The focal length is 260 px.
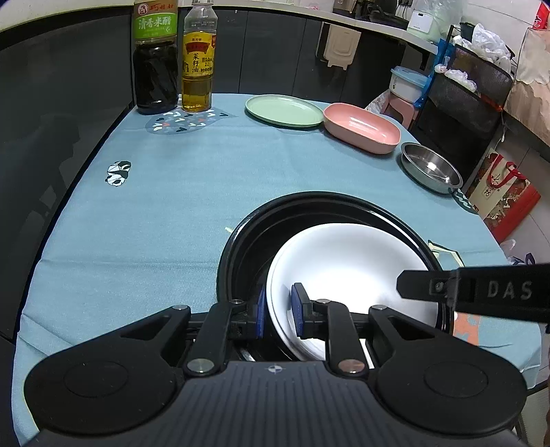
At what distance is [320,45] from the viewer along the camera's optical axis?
1.263 meters

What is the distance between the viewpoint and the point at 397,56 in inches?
53.24

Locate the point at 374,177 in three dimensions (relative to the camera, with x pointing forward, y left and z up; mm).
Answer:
(350, -144, 77)

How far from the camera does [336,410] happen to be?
45mm

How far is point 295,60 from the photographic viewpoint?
1.368 m

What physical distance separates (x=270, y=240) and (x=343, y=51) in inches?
60.77

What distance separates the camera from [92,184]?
0.261 m

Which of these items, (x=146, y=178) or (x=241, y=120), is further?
(x=241, y=120)

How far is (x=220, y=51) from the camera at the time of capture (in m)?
1.257

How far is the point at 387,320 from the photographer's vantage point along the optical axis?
0.084m

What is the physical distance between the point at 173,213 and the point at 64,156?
0.332m

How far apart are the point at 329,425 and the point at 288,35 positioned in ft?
5.594

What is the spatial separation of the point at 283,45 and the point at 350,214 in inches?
60.64

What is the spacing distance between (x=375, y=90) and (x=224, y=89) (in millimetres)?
1053

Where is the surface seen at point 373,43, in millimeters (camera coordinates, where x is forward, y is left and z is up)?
(1284, -651, 1235)

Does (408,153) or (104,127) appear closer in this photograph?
(408,153)

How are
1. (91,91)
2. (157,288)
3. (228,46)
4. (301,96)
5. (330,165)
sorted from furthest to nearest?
(301,96)
(228,46)
(91,91)
(330,165)
(157,288)

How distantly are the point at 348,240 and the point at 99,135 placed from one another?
610 millimetres

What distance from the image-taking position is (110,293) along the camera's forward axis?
0.583ft

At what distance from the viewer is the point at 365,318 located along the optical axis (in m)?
0.099

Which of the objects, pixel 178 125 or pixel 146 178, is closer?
pixel 146 178

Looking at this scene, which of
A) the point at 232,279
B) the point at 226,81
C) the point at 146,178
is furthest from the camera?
the point at 226,81

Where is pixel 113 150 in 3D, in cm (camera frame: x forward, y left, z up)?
(31.3, 23.7, 11.8)
